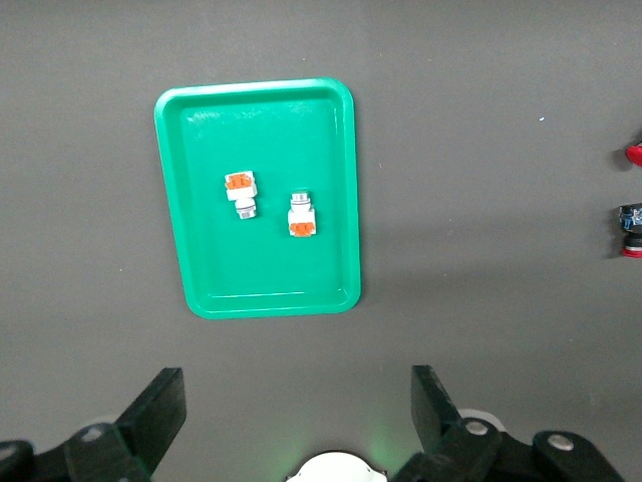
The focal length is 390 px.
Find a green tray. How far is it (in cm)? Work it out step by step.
Location: (286, 131)
Endpoints: (252, 84), (265, 315)
Apparent size = √((265 − 252)² + (315 − 84)²) = 231 px
Actual size ≈ 32.9 cm
Distance from the camera = focal length × actual size ÷ apparent size = 390 × 32.9 ÷ 231 = 55.5 cm
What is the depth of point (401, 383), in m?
0.659
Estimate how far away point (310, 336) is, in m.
0.635
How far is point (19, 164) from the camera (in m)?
0.558
